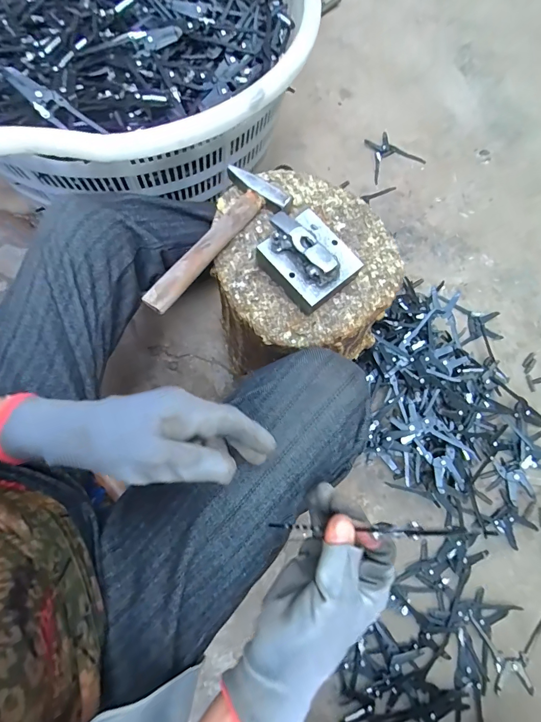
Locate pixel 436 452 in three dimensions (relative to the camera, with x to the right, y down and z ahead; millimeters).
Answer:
(289, 158, 670)

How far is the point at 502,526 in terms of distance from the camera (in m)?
0.68

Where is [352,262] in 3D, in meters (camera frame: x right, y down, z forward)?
(0.092, -0.111, 0.434)

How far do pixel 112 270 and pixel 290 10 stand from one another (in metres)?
0.56

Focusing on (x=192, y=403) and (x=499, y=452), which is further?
(x=499, y=452)

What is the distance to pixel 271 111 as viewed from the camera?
617mm

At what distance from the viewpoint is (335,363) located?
354mm

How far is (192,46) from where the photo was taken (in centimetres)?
59.6

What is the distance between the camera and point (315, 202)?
495mm

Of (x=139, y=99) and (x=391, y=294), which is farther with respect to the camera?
(x=139, y=99)

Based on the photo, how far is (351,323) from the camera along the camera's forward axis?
1.479 ft

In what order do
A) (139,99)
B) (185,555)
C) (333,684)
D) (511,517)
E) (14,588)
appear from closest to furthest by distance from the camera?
(14,588) < (185,555) < (139,99) < (333,684) < (511,517)

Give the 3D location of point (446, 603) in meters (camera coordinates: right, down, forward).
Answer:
(0.295, 0.405, 0.643)

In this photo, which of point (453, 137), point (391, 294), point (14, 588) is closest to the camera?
point (14, 588)

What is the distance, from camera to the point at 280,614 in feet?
0.85

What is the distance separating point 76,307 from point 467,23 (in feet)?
4.62

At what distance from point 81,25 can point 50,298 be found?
490mm

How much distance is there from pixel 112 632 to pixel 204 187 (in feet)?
2.02

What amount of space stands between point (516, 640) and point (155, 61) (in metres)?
1.08

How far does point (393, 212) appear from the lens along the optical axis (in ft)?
2.94

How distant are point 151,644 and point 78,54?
752mm

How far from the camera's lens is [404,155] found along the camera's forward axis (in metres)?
0.96

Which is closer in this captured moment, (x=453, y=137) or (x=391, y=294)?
(x=391, y=294)
